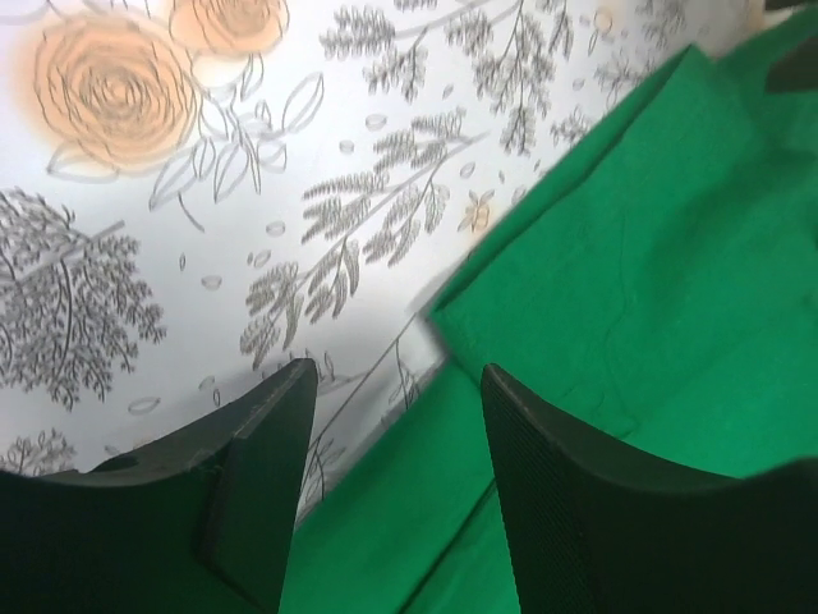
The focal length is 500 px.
the green cloth located at (669, 331) lateral offset from the jaws:
right 11 centimetres
forward reach from the gripper tips to the green cloth located at (669, 331):
5 centimetres
